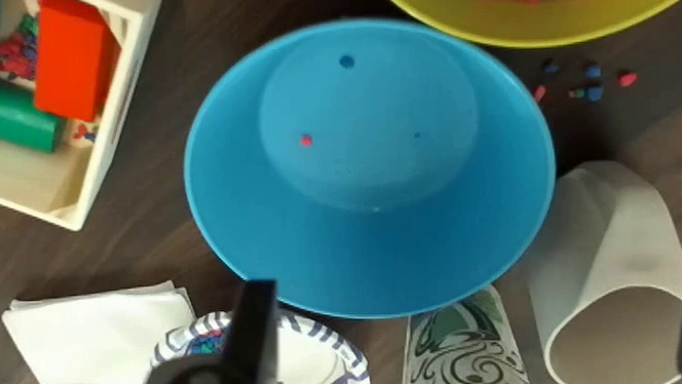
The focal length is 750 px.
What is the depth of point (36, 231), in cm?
47.0
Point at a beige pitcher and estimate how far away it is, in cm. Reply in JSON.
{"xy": [613, 283], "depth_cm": 35.2}
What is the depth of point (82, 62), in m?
0.352
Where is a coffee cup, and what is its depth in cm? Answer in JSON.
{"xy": [464, 371], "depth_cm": 41.1}
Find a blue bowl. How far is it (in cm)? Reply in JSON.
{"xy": [373, 254], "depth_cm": 43.3}
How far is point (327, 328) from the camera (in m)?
0.471
